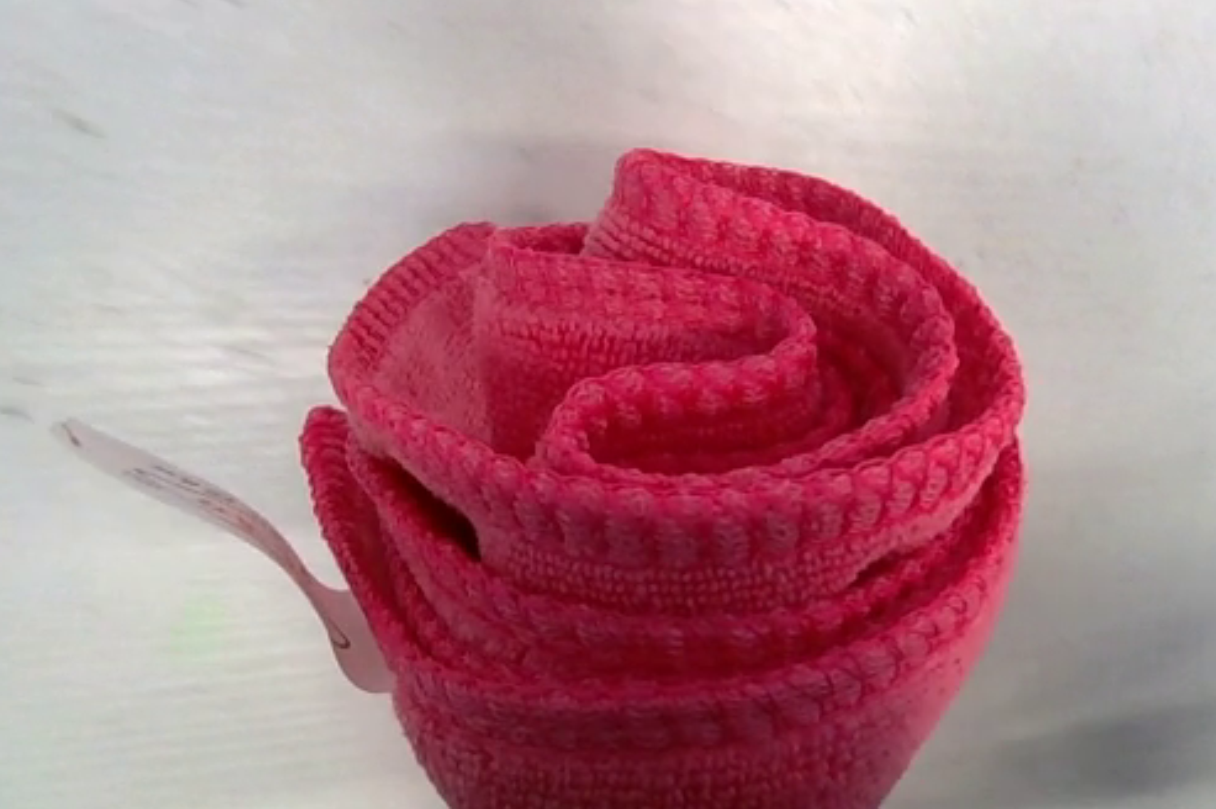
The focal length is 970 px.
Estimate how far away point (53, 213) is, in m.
0.146
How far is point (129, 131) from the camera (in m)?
0.142
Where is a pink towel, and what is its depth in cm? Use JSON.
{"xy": [588, 405], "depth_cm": 8.1}
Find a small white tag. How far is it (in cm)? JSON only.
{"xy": [166, 482], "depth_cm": 17.0}
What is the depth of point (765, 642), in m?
0.072
